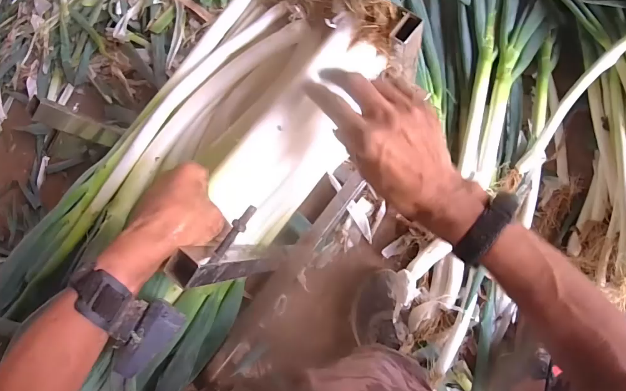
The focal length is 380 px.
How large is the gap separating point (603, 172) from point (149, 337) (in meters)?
0.75

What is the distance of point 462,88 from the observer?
66.9cm

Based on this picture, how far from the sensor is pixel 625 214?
492 millimetres

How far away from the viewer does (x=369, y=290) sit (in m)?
0.66

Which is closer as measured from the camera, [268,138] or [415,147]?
[415,147]

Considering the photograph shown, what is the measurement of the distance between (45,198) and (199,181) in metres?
0.83

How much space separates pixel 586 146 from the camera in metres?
0.59

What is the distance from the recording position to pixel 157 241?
271 mm

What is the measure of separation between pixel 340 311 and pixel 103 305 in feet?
1.68

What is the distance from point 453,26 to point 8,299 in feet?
3.07

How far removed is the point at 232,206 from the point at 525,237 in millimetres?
270

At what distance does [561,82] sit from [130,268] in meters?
0.79

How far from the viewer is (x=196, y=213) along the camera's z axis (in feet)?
1.00

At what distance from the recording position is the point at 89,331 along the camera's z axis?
0.22 m

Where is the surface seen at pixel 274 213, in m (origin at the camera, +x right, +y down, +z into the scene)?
(-0.047, 0.022, 0.474)

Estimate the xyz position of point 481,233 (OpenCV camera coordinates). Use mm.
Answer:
(136, 28, 286)

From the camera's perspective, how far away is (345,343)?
667mm

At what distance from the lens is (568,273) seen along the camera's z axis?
0.25 m

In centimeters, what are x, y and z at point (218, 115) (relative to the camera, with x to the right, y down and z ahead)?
(-12.7, -11.1, 50.5)
